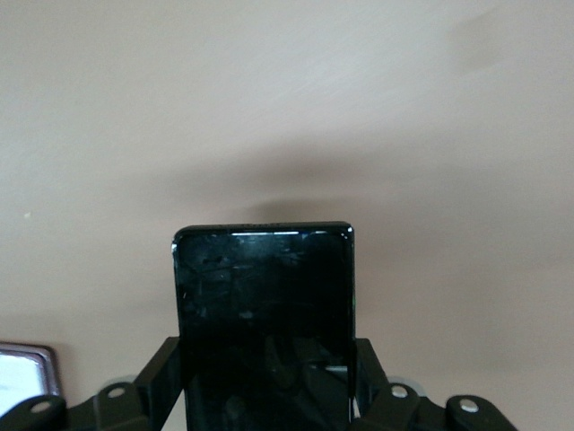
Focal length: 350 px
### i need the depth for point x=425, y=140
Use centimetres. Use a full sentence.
The z-distance from the camera to point x=425, y=140 is 22.2 centimetres.

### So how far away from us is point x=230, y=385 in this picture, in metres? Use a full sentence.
From where the picture was taken, point x=230, y=385 is about 0.134 metres away.

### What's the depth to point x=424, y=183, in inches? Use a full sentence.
Seen from the camera, point x=424, y=183 lies at a depth of 9.1 inches.

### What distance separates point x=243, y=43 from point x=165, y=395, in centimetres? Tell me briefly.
Straight-line distance, point x=243, y=43 to point x=165, y=395: 19.4 centimetres.

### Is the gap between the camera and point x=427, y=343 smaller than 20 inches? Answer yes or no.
yes

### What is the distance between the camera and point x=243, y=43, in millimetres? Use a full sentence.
The range from the camera to point x=243, y=43 is 213 millimetres.

